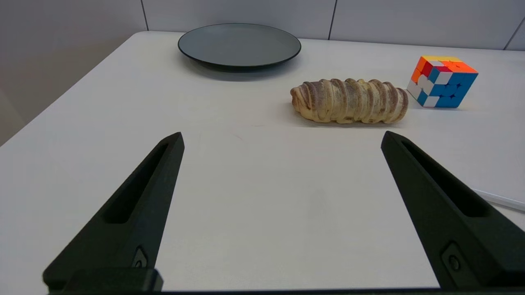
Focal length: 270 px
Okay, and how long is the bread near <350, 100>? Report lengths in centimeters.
roughly 14.3 cm

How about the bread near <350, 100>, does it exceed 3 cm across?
yes

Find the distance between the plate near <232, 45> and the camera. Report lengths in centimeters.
roughly 51.3 cm

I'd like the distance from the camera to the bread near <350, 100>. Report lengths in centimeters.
roughly 32.3 cm

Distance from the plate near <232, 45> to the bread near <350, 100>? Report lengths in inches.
roughly 11.5 in

